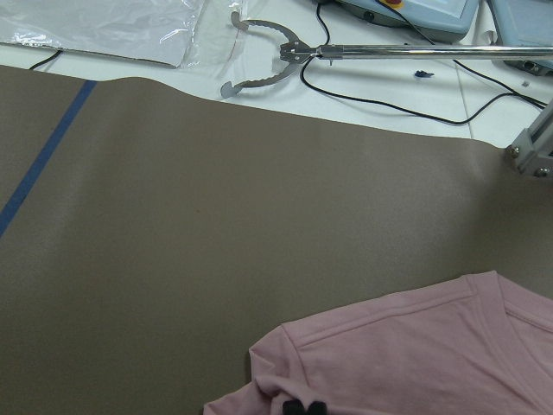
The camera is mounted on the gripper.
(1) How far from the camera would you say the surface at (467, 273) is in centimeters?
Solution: ~27.6 centimetres
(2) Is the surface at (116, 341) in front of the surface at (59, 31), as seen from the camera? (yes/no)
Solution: yes
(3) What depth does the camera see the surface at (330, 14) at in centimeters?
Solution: ~65.3 centimetres
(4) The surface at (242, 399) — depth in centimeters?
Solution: ~21.5 centimetres
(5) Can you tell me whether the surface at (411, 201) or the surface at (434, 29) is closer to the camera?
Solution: the surface at (411, 201)
